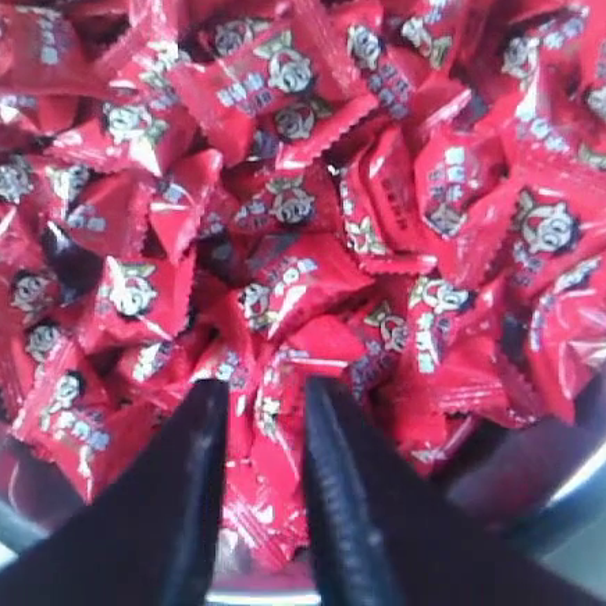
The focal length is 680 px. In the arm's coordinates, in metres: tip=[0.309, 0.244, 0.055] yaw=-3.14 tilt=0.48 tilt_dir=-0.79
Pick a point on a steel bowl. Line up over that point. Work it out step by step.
Steel bowl: at (533, 481)
Where the gripper would land: (334, 370)
Gap right in the picture ≈ 0.045 m
Gap up in the picture ≈ -0.016 m
Picture right, in the arm's axes = (cos(yaw), sin(yaw)) = (cos(-3.14), sin(-3.14)) = (-1.000, -0.002)
Picture up, in the arm's axes = (-sin(yaw), cos(yaw)) = (0.002, -1.000)
Move = gap right × picture right + gap up × picture up = 0.045 × (-1.000, -0.002) + (-0.016) × (0.002, -1.000) = (-0.045, 0.016) m
Goal = tip + move = (0.309, 0.244) + (-0.045, 0.016) = (0.264, 0.260) m
Length of the move = √((-0.045)² + 0.016²) = 0.048 m
Lined up before the move (within 0.02 m)? 0.048 ≥ 0.02, so no
